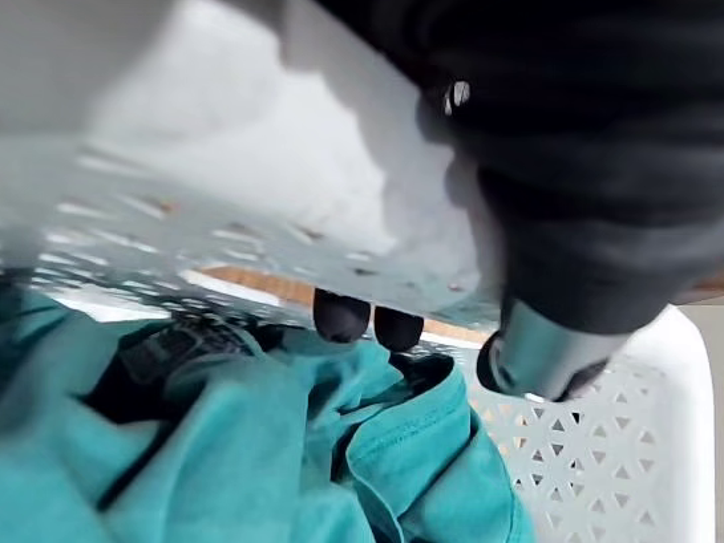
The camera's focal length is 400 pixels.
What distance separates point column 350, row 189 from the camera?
around 6.1 centimeters
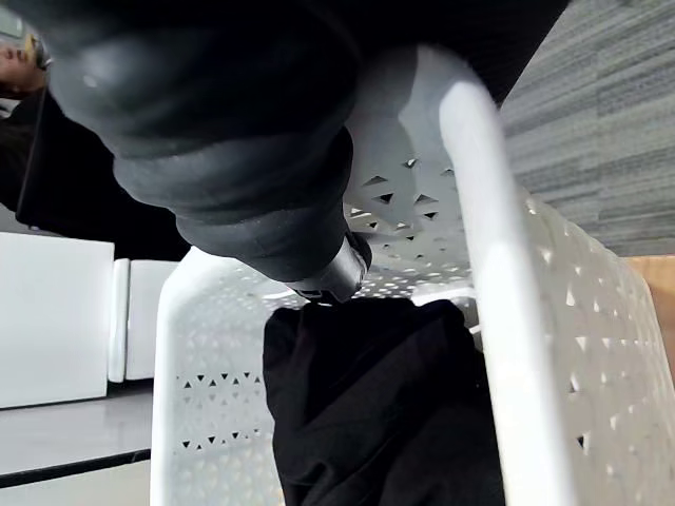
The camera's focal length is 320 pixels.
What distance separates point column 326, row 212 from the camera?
around 6.6 centimeters
